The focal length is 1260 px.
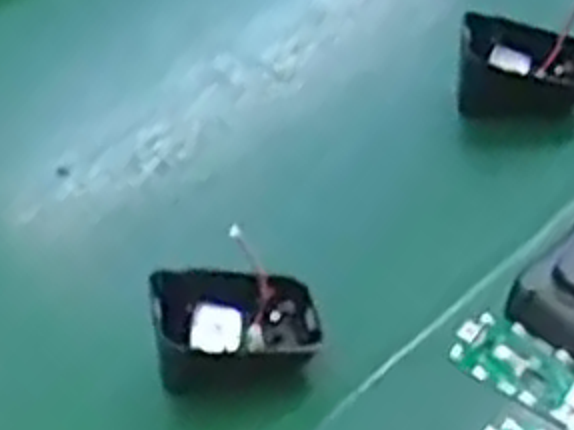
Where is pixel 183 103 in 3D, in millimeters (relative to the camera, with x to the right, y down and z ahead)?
(-54, -58, 656)

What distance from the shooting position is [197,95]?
66.3 cm

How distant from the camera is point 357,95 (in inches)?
25.90

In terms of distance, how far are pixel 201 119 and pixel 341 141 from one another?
0.239 feet

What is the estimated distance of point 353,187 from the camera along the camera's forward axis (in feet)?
2.137

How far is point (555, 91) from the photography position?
62.7 centimetres

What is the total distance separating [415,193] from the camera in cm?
65.0

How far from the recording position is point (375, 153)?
650 millimetres

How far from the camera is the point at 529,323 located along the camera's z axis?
52.6 cm

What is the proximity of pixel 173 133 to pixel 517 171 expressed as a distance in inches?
6.93

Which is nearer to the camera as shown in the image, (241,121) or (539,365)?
(539,365)

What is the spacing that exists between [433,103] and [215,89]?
11.4 cm

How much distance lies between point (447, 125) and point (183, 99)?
13.8 cm

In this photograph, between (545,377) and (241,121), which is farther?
(241,121)

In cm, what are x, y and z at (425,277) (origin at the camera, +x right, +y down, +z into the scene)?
(7.2, 3.2, 65.1)

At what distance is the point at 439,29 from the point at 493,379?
0.823 feet

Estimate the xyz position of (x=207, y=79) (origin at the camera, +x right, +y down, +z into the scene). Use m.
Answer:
(-0.042, -0.072, 0.672)

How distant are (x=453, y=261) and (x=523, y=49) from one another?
4.44 inches

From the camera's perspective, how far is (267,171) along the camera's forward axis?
2.129 ft

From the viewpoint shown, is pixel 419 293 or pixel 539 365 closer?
pixel 539 365

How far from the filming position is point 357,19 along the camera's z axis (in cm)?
70.9
